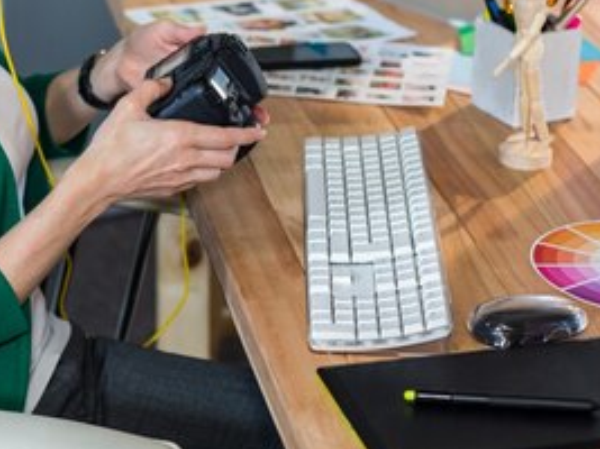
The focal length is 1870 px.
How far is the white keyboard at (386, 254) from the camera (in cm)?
172.9
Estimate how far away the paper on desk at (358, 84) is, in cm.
218.6
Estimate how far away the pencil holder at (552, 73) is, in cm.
206.1
